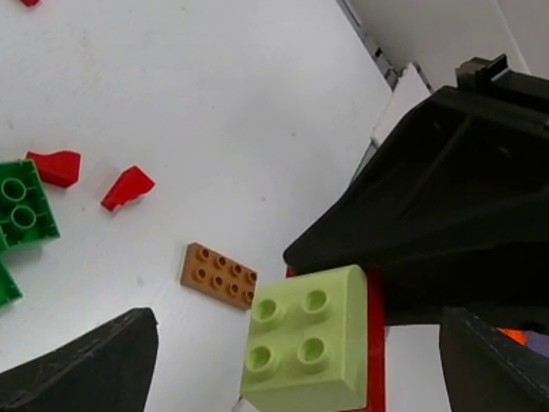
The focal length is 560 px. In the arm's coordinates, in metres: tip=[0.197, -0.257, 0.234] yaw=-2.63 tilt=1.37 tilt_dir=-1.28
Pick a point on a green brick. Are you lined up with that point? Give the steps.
Green brick: pixel (306, 354)
Where the gripper would land if it went straight down: (249, 331)
Offset right in the picture ≈ 0.009 m
Offset up in the picture ≈ -0.008 m
Picture right, in the arm's axes = (cos(yaw), sin(yaw)) = (cos(-2.63), sin(-2.63)) = (-0.872, -0.490)
Picture up, in the arm's axes = (-sin(yaw), cos(yaw)) = (0.490, -0.872)
Move = offset right × picture right + offset up × picture up = 0.009 × (-0.872, -0.490) + (-0.008) × (0.490, -0.872) = (-0.012, 0.003) m
Goal = tip + move = (0.197, -0.257) + (-0.012, 0.003) = (0.185, -0.254) m
Distance to move = √((-0.012)² + 0.003²) = 0.012 m
Lined up (within 0.02 m)? 0.012 < 0.02, so yes
